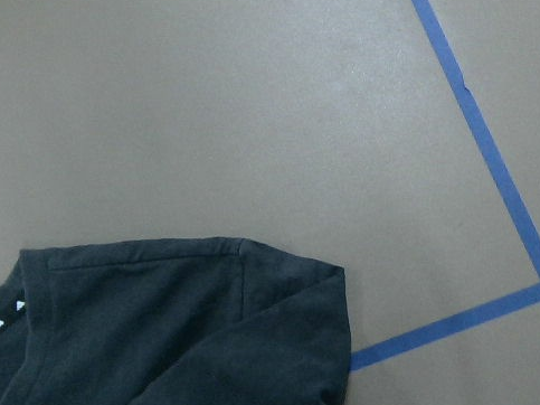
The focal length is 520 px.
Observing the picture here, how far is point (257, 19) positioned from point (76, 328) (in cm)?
23.5

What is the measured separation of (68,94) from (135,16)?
0.240ft

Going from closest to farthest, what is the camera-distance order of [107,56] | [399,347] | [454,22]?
1. [399,347]
2. [454,22]
3. [107,56]

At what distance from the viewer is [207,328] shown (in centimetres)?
31.0

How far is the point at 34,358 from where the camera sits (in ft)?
1.082

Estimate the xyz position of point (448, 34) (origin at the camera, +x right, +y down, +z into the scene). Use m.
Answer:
(0.115, -0.109, 0.331)

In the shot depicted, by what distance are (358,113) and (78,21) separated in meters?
0.216

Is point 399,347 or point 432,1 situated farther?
point 432,1

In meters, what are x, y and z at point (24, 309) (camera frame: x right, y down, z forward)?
(-0.158, 0.069, 0.341)

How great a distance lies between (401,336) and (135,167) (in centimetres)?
20.3

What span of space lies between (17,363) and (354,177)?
0.242 metres

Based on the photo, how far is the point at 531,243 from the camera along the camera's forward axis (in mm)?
290

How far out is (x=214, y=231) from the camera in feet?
1.089

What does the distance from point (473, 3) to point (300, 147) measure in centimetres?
14.6

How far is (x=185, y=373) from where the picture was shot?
299 millimetres

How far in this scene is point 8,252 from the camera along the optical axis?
0.357 meters

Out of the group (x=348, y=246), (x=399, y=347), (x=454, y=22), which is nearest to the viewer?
(x=399, y=347)

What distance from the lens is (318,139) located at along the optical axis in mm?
332

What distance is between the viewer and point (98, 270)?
1.085 feet

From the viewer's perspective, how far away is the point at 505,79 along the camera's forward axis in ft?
1.037

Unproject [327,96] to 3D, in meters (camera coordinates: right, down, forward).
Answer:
(0.037, -0.069, 0.337)

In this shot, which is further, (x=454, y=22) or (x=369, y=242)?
(x=454, y=22)

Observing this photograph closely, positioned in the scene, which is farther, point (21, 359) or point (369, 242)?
point (21, 359)
